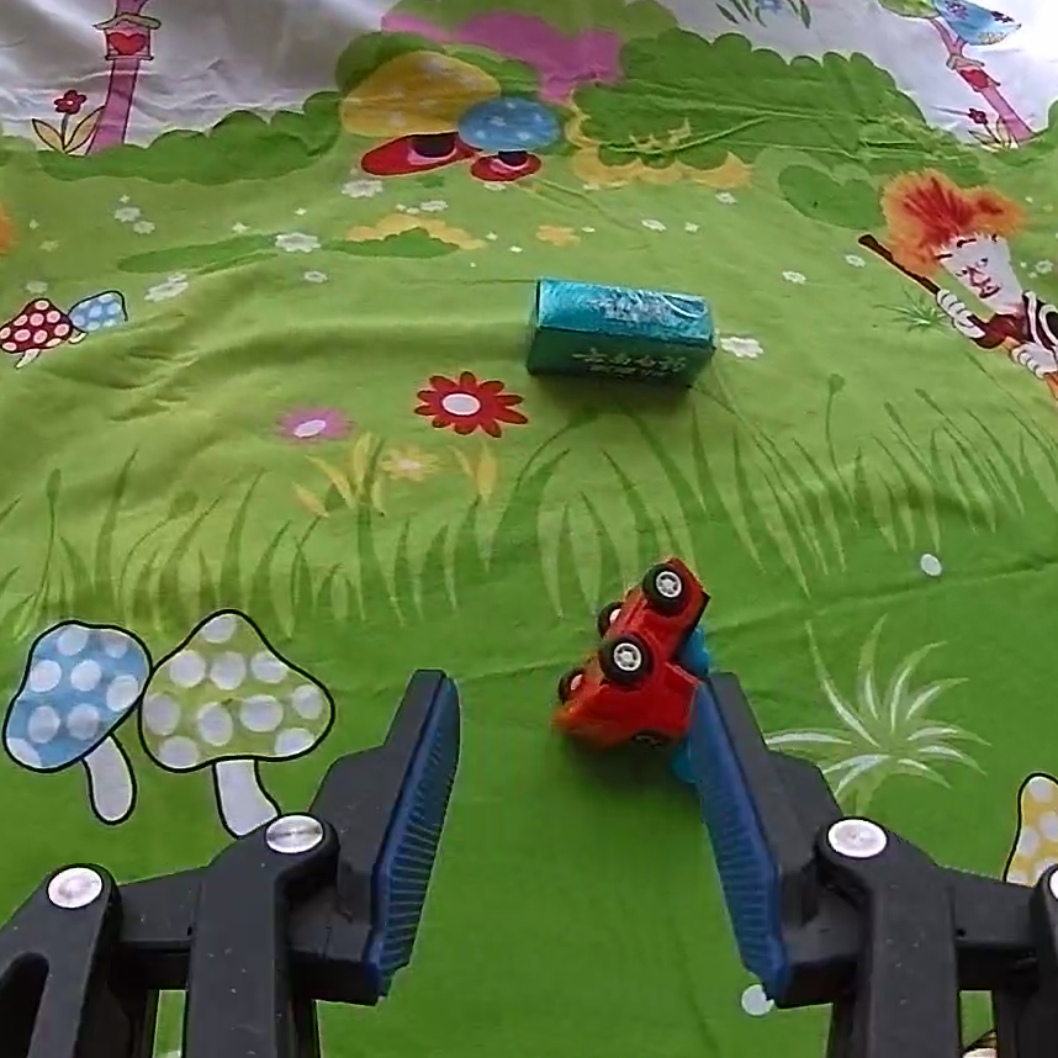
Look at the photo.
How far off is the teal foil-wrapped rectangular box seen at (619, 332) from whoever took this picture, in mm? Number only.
280
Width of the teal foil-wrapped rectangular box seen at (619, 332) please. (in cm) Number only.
3.5
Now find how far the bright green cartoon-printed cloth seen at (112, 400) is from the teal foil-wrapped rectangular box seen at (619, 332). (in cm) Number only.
19.9
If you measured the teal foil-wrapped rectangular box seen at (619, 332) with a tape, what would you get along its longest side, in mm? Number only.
71
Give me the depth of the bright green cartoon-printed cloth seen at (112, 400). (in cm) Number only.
25.6
